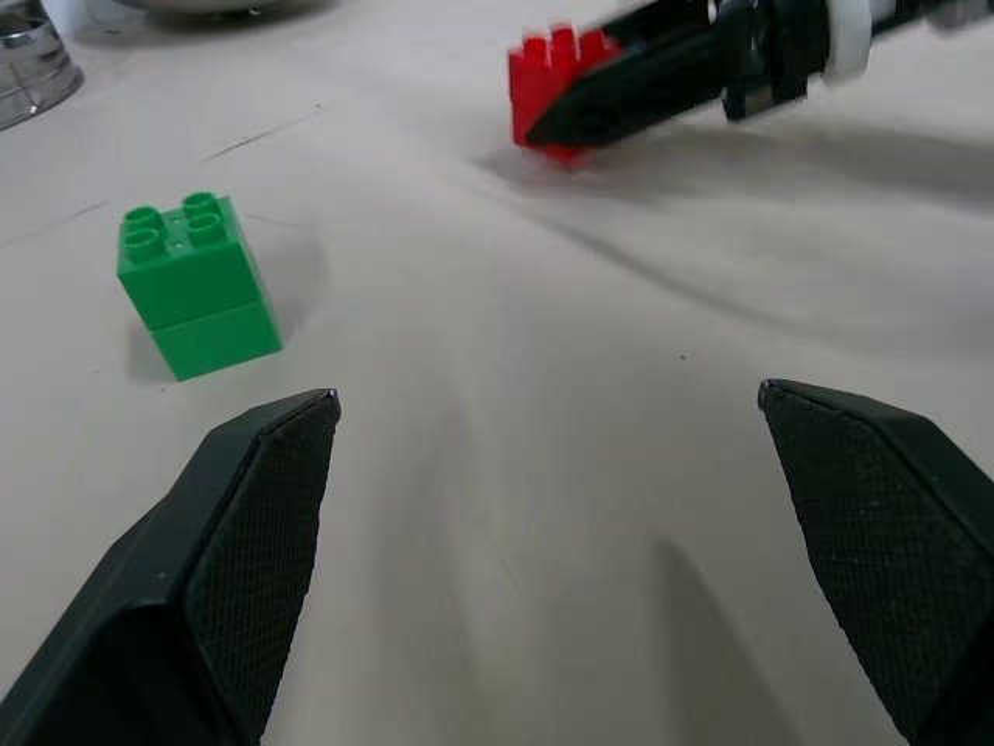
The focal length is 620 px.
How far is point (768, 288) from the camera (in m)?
0.193
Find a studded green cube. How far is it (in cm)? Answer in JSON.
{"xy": [188, 272], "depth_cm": 15.9}
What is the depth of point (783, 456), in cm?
9.6
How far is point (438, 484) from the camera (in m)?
0.146
